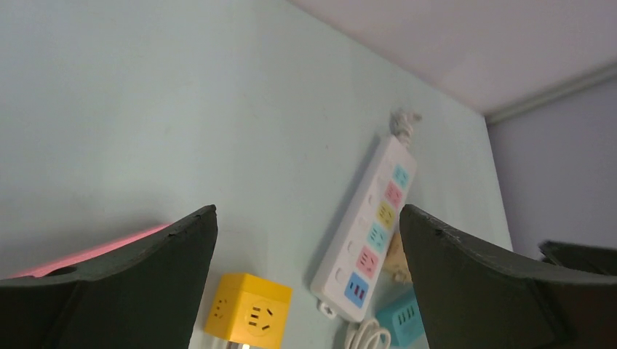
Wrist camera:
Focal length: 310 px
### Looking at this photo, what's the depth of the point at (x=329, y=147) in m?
0.486

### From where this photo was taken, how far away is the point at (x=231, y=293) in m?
0.294

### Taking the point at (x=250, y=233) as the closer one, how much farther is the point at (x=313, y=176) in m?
0.081

